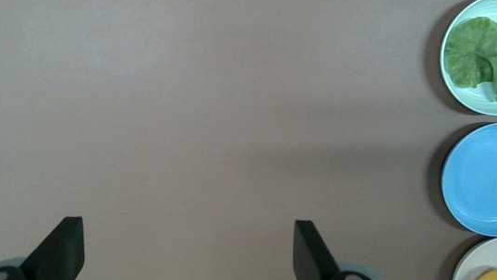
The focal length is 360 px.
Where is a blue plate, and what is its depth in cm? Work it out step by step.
Position in the image: (474, 164)
Endpoints: (473, 131), (473, 230)
Size in pixels = 230 - 131 = 99 px
Real size ≈ 17.1 cm
Depth = focal length × real size / size in pixels = 360 × 17.1 / 99 = 62.2 cm
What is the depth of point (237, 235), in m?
0.639
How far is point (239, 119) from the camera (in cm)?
61.9
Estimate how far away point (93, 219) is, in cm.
64.1
